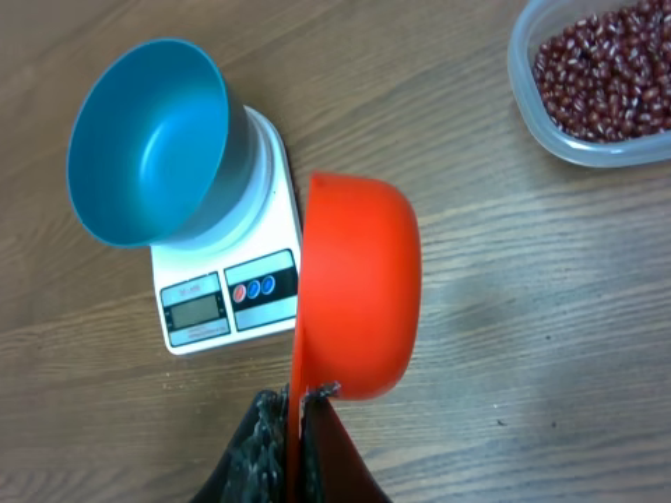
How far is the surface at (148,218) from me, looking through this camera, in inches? The depth is 15.3 in.
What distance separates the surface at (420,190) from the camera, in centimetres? Looks like 35.7 cm.
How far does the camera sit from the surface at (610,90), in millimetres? Maybe 275 mm.
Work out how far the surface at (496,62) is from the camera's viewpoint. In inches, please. Approximately 13.8 in.
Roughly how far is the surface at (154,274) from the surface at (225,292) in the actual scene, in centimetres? 8.2 cm
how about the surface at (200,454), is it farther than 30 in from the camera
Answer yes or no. no
